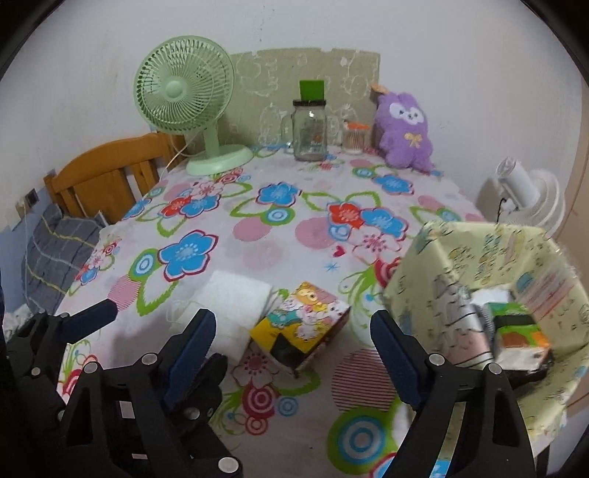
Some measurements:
| estimated depth of the spot at column 260, row 309 | 7 inches |
| far object the spot at column 157, row 182 vs the spot at column 350, row 421 | the spot at column 157, row 182 |
| the spot at column 169, row 96 z-depth | 12 inches |
| far object the spot at column 236, row 171 vs the spot at column 232, row 259 | the spot at column 236, row 171 |
| estimated depth of the spot at column 158, row 232 | 12 inches |
